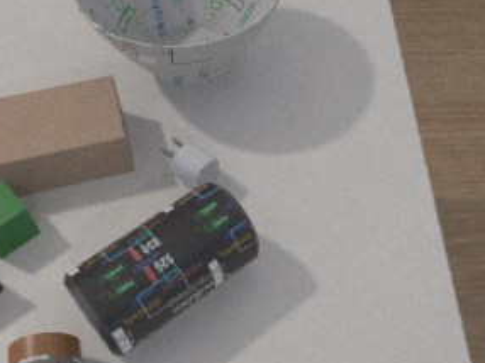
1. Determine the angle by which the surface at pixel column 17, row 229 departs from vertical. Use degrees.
0
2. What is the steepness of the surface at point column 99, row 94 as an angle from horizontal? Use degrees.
0
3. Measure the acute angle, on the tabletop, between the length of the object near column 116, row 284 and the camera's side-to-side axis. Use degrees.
39
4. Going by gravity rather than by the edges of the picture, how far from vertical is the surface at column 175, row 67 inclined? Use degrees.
28
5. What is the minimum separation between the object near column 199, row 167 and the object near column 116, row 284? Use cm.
2
